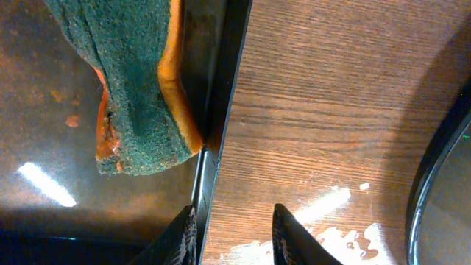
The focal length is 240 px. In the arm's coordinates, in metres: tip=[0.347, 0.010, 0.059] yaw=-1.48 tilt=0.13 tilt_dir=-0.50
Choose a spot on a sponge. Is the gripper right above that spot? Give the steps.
Sponge: at (136, 96)
Going straight down, the gripper lands at: (227, 148)
Error right in the picture ≈ -0.044 m
Error up in the picture ≈ 0.042 m
Picture right, in the arm's axes = (cos(yaw), sin(yaw)) = (cos(-1.48), sin(-1.48)) = (0.091, -0.996)
Picture up, in the arm's axes = (-sin(yaw), cos(yaw)) = (0.996, 0.091)
Move = error right × picture right + error up × picture up = -0.044 × (0.091, -0.996) + 0.042 × (0.996, 0.091) = (0.038, 0.048) m
Goal = tip + move = (0.347, 0.010) + (0.038, 0.048) = (0.385, 0.058) m
Length of the move = √(0.038² + 0.048²) = 0.061 m
Lined up (within 0.02 m)? 0.061 ≥ 0.02, so no
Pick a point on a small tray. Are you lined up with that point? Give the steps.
Small tray: at (44, 147)
Going straight down, the gripper lands at: (227, 148)
Error right in the picture ≈ -0.114 m
Error up in the picture ≈ 0.004 m
Picture right, in the arm's axes = (cos(yaw), sin(yaw)) = (cos(-1.48), sin(-1.48)) = (0.091, -0.996)
Picture up, in the arm's axes = (-sin(yaw), cos(yaw)) = (0.996, 0.091)
Move = error right × picture right + error up × picture up = -0.114 × (0.091, -0.996) + 0.004 × (0.996, 0.091) = (-0.006, 0.114) m
Goal = tip + move = (0.347, 0.010) + (-0.006, 0.114) = (0.341, 0.124) m
Length of the move = √((-0.006)² + 0.114²) = 0.114 m
Lined up (within 0.02 m)? 0.114 ≥ 0.02, so no
